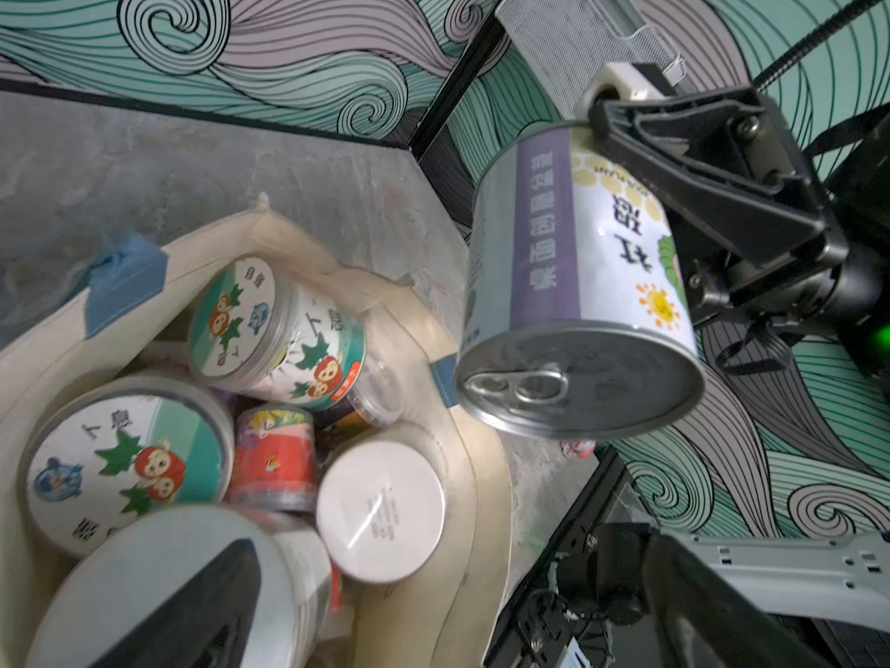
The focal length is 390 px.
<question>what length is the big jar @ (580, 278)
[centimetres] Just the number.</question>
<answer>11.0</answer>
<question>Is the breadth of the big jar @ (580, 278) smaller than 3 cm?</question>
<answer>no</answer>
